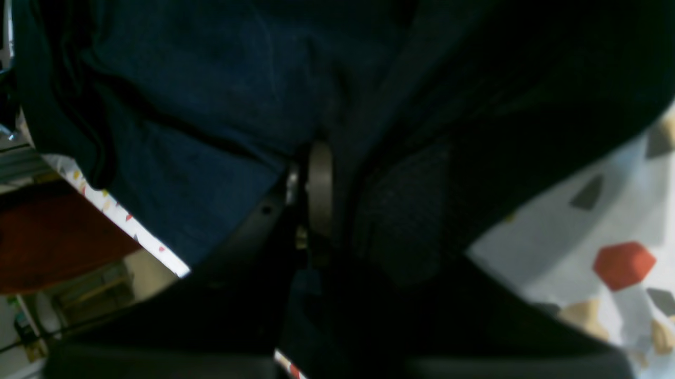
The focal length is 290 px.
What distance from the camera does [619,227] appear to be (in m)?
0.067

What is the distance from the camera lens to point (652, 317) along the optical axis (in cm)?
6.9

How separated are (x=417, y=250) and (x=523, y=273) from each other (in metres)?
0.035

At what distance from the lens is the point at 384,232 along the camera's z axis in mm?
82

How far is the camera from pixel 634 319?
0.072 m

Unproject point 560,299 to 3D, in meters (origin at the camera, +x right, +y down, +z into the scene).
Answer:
(0.062, 0.031, 0.080)

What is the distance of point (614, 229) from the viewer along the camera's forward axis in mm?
68

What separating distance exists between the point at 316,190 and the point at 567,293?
0.077 m

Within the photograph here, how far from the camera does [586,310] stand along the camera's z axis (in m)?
0.077

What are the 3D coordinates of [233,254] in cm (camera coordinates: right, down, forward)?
(-2.5, 1.5, 6.8)

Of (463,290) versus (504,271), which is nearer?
(463,290)

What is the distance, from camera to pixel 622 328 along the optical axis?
2.91 inches

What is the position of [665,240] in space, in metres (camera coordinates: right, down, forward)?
(0.073, 0.011, 0.063)

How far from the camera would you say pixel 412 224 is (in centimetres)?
7.9

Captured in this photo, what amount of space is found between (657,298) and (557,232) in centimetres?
2.5

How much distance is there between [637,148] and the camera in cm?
5.9

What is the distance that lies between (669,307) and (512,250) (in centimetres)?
3.5

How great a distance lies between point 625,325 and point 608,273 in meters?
0.015

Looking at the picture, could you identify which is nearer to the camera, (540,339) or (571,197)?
(540,339)
